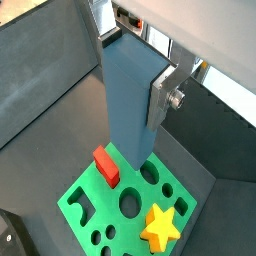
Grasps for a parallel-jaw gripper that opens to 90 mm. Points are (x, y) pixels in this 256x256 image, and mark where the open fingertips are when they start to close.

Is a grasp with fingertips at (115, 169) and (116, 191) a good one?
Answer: No

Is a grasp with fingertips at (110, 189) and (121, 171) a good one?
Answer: Yes

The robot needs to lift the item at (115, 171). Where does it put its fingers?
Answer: [[98, 177], [114, 159]]

